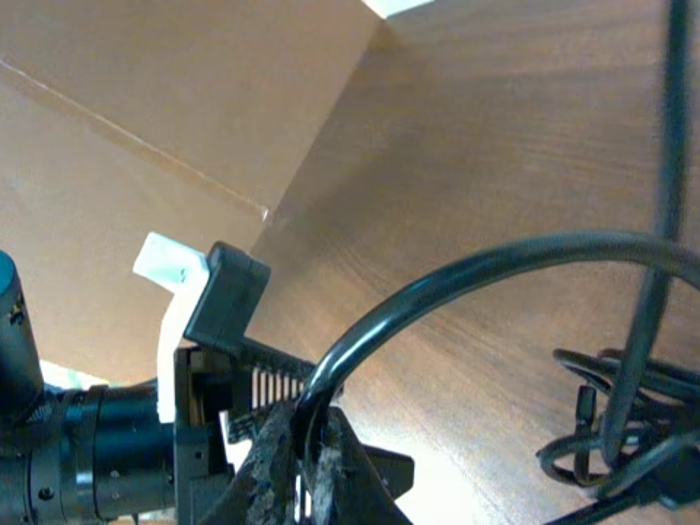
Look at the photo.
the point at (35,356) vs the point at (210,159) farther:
the point at (210,159)
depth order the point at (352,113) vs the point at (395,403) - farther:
the point at (352,113)
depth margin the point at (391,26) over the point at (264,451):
75.0 cm
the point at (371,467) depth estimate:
6.9 cm
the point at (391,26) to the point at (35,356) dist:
80.7 cm
